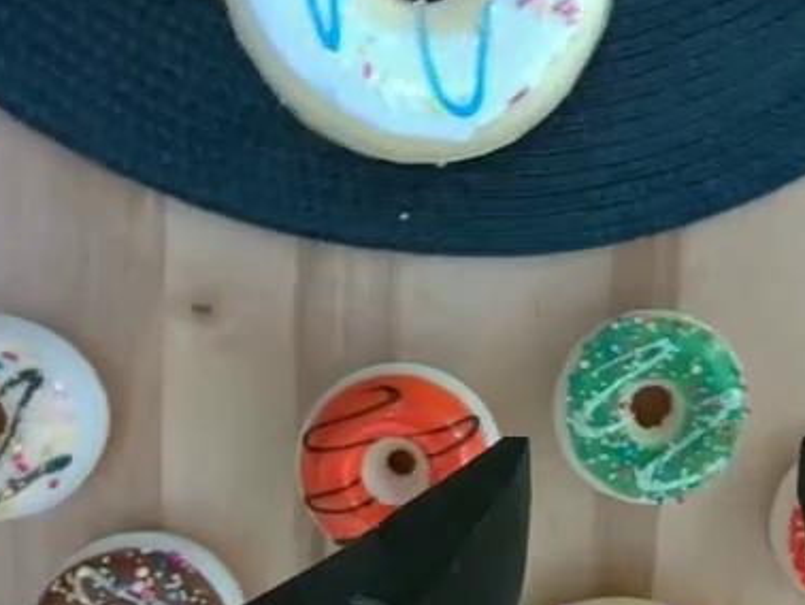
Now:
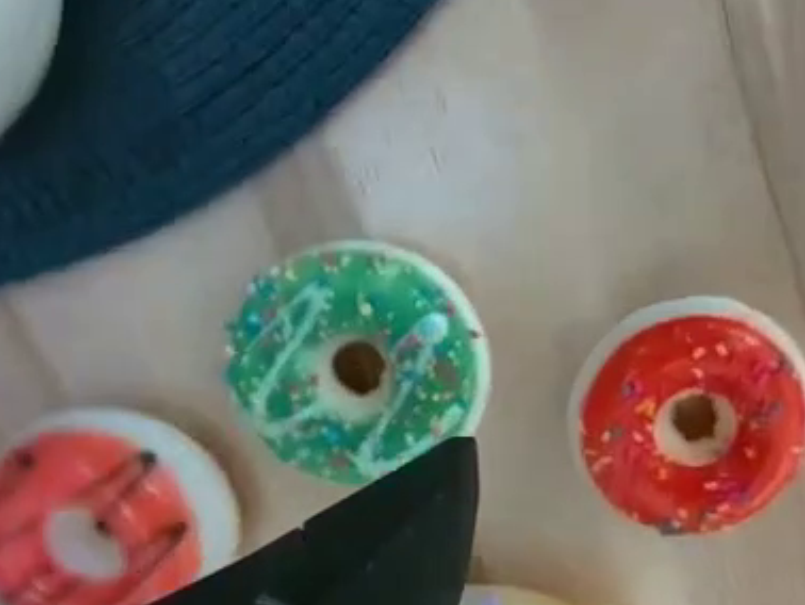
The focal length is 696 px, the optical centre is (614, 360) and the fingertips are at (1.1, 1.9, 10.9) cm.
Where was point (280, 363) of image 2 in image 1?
[615, 385]
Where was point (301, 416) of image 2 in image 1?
[611, 429]
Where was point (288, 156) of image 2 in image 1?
[649, 238]
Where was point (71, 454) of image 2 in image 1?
[426, 398]
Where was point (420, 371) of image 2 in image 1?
[712, 426]
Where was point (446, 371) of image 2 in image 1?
[729, 432]
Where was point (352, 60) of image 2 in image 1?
[726, 194]
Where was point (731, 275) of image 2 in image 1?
out of view
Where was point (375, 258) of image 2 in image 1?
[711, 336]
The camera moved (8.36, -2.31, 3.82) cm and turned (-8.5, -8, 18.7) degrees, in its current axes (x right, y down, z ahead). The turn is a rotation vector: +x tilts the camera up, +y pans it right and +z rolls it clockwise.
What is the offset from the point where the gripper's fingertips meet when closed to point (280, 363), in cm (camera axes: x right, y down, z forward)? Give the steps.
Match in image 1: (615, 385)
Lens distortion: small
With the camera's turn undone = (615, 385) rotated by (8.5, 8, -18.7) degrees = (703, 265)
Shift in x = 703 - 280 = 423 px
Pixels from centre = 703 - 614 = 89 px
Depth = (focal length · move right - pixels from centre · move ahead) / shift = (696 · 8.36 - 89 · 3.82) / 423 = (5818.56 - 339.98) / 423 = 5478.58 / 423 = 13.0 cm
Right of the camera = (x - centre x) · depth / focal length = (280 - 614) · 13.0 / 696 = -6.2 cm
Down from the camera = (y - centre y) · depth / focal length = (363 - 360) · 13.0 / 696 = 0.1 cm
From the fingertips = (right, down, depth) - fingertips = (-6.2, 0.1, 13.0) - (1.1, 1.9, 10.9) = (-7.3, -1.8, 2.1) cm
Is that point where the fingertips would close? no
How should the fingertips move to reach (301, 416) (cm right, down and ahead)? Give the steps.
Match in image 1: (611, 429)
Lens distortion: small
With the camera's turn undone = (611, 429) rotated by (8.5, 8, -18.7) degrees = (713, 309)
Shift in x = 713 - 301 = 412 px
Pixels from centre = 713 - 614 = 99 px
Depth = (focal length · move right - pixels from centre · move ahead) / shift = (696 · 8.36 - 99 · 3.82) / 412 = (5818.56 - 378.18) / 412 = 5440.38 / 412 = 13.2 cm
Right of the camera = (x - centre x) · depth / focal length = (301 - 614) · 13.2 / 696 = -5.9 cm
Down from the camera = (y - centre y) · depth / focal length = (416 - 360) · 13.2 / 696 = 1.1 cm
From the fingertips = (right, down, depth) - fingertips = (-5.9, 1.1, 13.2) - (1.1, 1.9, 10.9) = (-7.0, -0.8, 2.3) cm
Is that point where the fingertips would close? no
